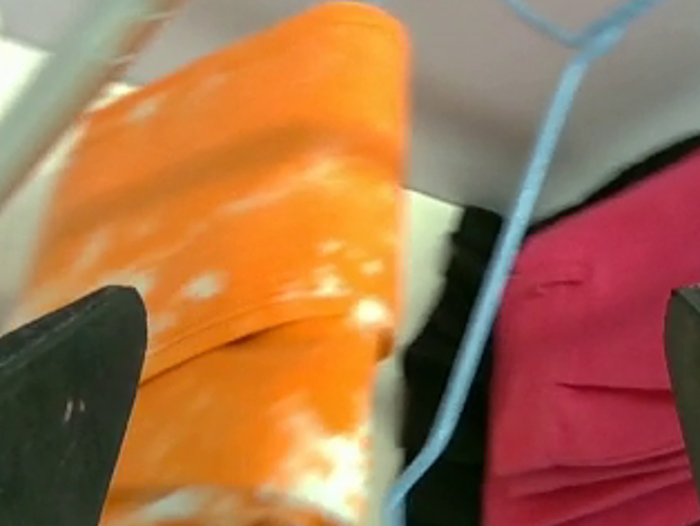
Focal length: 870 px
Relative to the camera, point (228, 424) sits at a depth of 11 in.
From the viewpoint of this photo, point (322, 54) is 15 in away.
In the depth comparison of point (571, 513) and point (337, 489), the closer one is point (337, 489).
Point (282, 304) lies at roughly 12 in from the camera.
